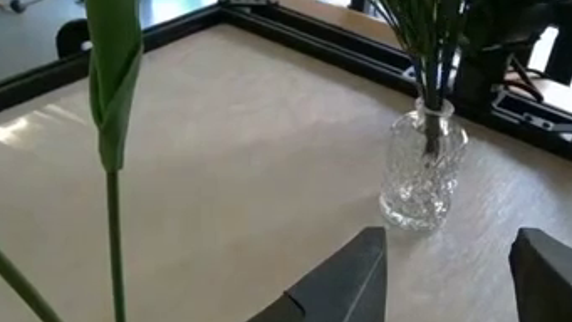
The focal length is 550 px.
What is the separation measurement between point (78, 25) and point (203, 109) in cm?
19.6

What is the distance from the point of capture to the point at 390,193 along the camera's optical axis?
461 mm

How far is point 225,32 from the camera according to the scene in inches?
29.51

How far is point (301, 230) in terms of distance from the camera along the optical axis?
0.458m

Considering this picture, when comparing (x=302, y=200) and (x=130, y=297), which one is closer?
(x=130, y=297)

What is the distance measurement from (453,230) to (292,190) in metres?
0.149

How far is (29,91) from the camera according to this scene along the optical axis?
1.956 feet

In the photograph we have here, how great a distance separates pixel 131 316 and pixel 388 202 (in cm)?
21.7

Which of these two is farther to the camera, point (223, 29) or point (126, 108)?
point (223, 29)

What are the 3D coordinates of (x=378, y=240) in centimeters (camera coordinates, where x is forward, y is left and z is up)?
(9.9, -1.7, -1.5)

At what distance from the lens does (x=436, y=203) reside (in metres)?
0.449

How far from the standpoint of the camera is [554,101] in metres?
0.626

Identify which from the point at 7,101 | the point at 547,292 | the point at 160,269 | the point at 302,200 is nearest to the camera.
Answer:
the point at 547,292

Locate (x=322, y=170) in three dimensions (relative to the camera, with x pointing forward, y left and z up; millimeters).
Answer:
(524, -37, -9)

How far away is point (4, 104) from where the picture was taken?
1.900 feet

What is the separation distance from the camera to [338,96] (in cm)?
63.8

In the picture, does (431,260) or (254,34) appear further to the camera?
(254,34)

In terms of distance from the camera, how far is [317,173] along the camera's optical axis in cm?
51.9

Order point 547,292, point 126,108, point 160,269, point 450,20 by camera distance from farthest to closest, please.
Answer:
1. point 160,269
2. point 450,20
3. point 126,108
4. point 547,292

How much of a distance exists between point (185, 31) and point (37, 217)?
13.96 inches

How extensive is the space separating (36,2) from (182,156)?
10.372 feet

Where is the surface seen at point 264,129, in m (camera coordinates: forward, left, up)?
(0.573, 0.020, 0.032)

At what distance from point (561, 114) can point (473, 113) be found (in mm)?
103
